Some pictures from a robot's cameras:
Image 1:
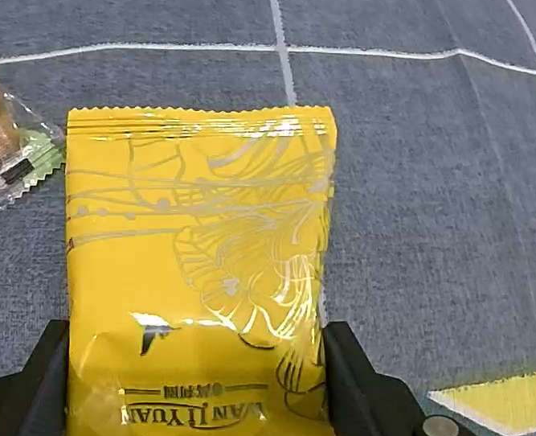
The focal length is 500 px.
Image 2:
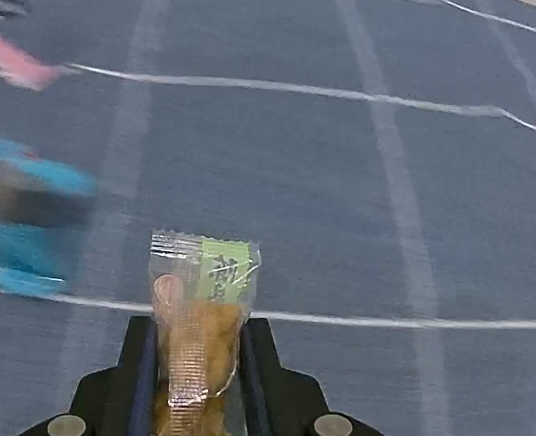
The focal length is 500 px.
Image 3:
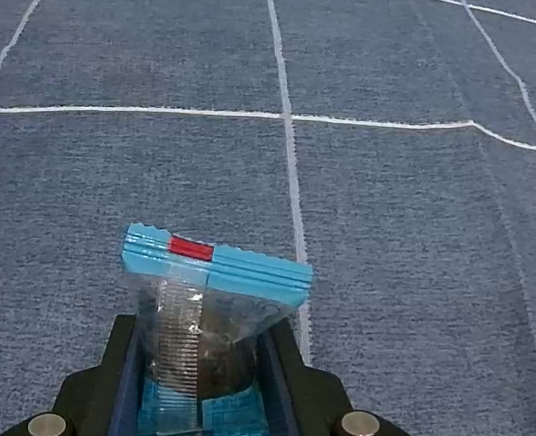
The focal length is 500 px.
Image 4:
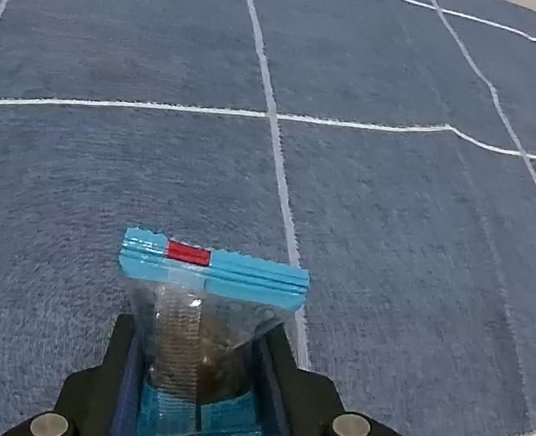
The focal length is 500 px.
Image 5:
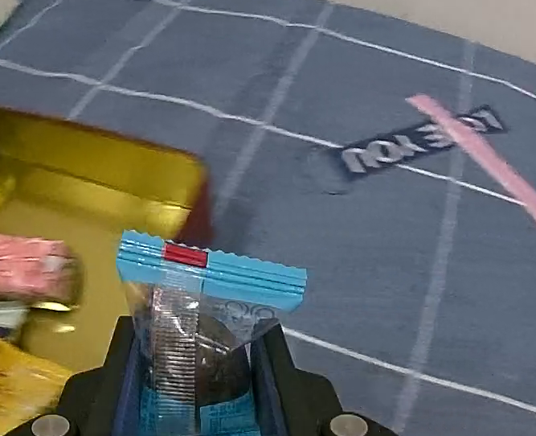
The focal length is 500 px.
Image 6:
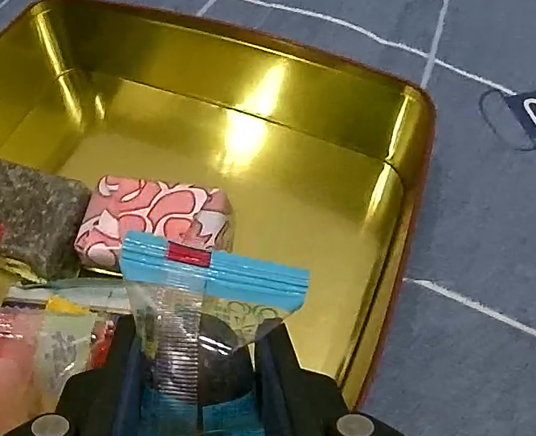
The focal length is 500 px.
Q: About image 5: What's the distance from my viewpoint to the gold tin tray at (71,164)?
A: Approx. 27 cm
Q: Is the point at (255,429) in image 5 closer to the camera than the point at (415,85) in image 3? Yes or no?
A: Yes
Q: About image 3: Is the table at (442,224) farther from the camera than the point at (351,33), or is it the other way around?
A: The point at (351,33)
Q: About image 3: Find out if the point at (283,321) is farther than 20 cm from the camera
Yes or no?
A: No
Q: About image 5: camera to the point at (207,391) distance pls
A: Approx. 11 cm
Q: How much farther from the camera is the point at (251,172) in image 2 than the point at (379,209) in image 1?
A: 7 cm
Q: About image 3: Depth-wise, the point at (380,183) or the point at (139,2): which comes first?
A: The point at (380,183)
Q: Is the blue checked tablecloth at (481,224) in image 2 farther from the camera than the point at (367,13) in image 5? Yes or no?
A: No
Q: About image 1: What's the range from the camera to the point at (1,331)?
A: Approx. 12 cm
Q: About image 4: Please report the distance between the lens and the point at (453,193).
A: Approx. 19 cm
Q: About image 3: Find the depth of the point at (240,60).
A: Approx. 21 cm
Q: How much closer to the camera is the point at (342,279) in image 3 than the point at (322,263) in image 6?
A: 4 cm
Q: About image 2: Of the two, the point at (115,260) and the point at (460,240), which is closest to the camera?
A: The point at (115,260)
